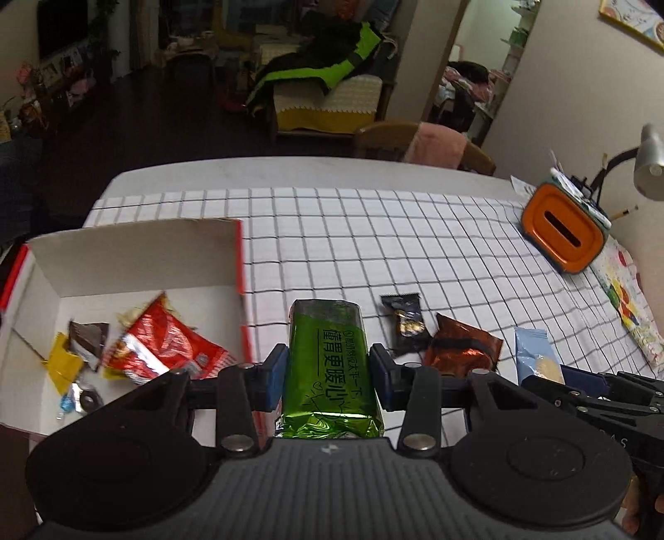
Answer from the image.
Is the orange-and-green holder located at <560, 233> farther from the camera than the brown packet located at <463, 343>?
Yep

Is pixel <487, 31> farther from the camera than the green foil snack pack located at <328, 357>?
Yep

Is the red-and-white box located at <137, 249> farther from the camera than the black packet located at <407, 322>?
Nope

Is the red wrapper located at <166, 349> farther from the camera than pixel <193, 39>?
Nope

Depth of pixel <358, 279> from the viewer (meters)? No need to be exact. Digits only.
0.42

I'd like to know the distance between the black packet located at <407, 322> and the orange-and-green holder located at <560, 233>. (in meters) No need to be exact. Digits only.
0.42

